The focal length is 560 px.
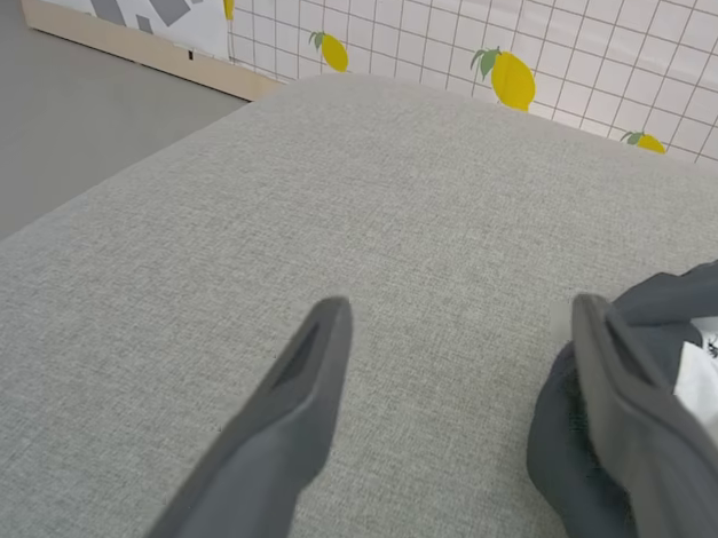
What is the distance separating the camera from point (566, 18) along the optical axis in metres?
0.814

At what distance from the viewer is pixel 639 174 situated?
0.365 meters

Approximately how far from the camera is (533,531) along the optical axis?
17.5cm

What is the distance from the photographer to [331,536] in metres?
0.178

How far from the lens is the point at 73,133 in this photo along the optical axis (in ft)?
3.466

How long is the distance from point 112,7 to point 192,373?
120.2 cm

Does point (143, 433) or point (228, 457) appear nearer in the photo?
point (228, 457)

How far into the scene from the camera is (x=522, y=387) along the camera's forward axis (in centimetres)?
21.5

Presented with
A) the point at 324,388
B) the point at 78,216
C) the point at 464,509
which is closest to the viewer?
the point at 324,388

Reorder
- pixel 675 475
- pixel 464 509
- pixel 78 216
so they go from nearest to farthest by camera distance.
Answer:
pixel 675 475, pixel 464 509, pixel 78 216

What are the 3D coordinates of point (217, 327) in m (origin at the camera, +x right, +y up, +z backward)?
(-0.057, -0.024, -0.242)

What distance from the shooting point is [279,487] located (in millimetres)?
77

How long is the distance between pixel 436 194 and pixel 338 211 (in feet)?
0.194

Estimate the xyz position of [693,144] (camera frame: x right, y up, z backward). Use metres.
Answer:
(0.532, 0.200, -0.818)

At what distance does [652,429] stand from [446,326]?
0.561 ft

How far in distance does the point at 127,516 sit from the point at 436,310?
0.450 feet

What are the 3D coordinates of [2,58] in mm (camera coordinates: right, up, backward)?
(-740, 443, -1267)

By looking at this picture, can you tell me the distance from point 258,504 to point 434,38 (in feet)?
3.157

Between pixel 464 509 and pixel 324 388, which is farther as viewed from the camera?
pixel 464 509

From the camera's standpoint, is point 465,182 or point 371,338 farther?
point 465,182

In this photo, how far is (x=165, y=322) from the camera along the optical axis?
0.801 ft

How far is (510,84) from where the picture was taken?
908 mm

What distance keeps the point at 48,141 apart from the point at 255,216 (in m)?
0.894
